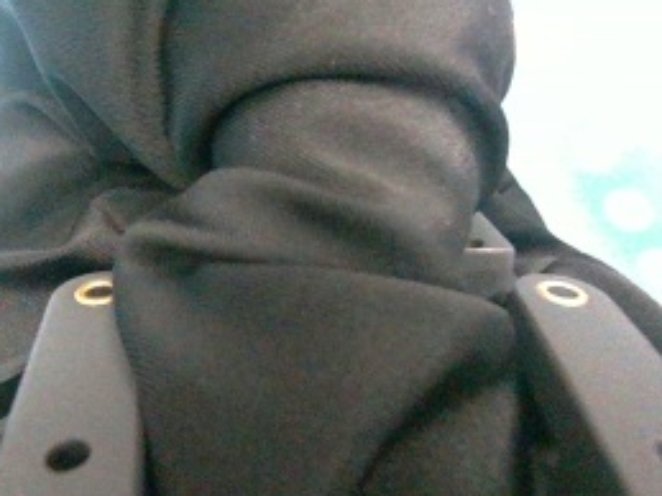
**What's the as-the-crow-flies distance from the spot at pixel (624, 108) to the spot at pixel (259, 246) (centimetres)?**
About 13.6 cm apart.

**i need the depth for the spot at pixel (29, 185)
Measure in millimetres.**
Looks like 99 mm.

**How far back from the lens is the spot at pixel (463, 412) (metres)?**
0.065 m.

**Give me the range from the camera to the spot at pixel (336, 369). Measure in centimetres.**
Around 6.2 cm.

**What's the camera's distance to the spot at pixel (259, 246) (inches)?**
Close to 2.8 in.

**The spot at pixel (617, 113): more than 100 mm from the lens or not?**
Yes.

